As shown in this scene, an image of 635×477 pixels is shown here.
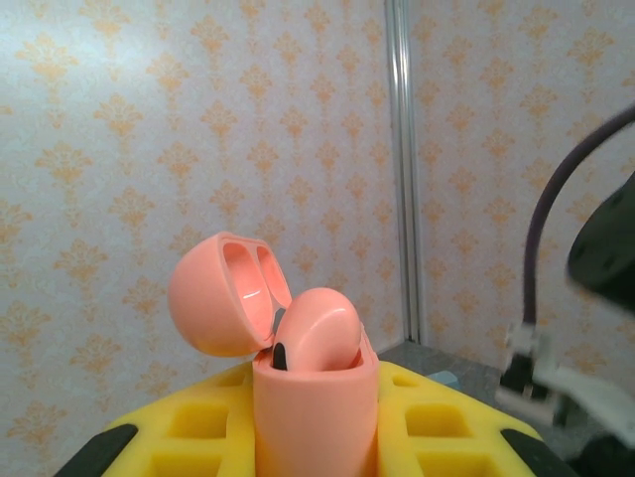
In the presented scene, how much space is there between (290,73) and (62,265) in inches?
18.36

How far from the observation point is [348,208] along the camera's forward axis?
780mm

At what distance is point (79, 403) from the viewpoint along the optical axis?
0.498m

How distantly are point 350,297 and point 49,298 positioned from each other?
0.515 metres

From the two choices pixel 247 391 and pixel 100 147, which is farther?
pixel 100 147

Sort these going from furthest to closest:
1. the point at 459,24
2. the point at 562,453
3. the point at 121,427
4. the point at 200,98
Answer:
the point at 459,24 → the point at 200,98 → the point at 562,453 → the point at 121,427

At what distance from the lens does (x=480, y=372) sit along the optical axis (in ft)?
2.286

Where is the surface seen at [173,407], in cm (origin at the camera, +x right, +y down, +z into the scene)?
(-2.4, 2.9, 6.6)

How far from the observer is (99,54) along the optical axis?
19.52 inches

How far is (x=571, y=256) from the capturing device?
0.189 m

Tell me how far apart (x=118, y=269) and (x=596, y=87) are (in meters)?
0.741

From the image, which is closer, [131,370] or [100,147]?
[100,147]

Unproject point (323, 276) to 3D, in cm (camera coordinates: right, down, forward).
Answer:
(2.2, 7.1, 74.8)

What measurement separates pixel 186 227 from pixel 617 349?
0.694 m

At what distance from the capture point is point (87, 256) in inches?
19.61

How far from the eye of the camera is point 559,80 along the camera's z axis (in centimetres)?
61.8

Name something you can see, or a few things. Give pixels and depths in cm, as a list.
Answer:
- pink charging case [315,397]: 5.5 cm

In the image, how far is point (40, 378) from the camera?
1.544 ft
